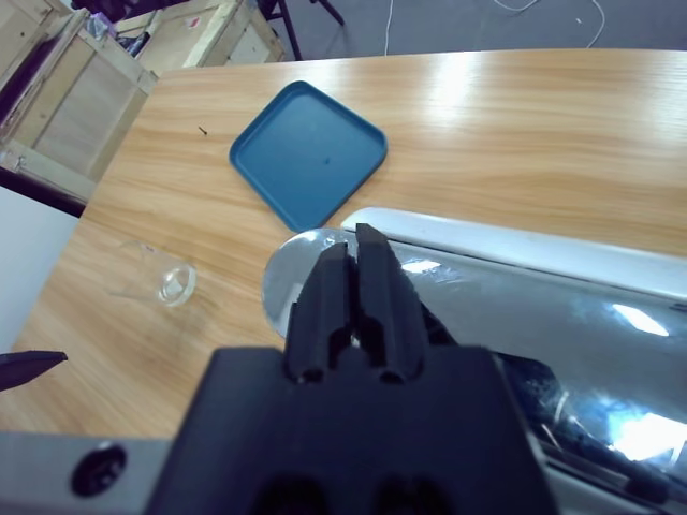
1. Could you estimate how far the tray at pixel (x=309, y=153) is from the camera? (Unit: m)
0.445 meters.
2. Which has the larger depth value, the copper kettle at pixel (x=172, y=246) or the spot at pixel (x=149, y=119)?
I don't see the copper kettle anywhere in the frame.
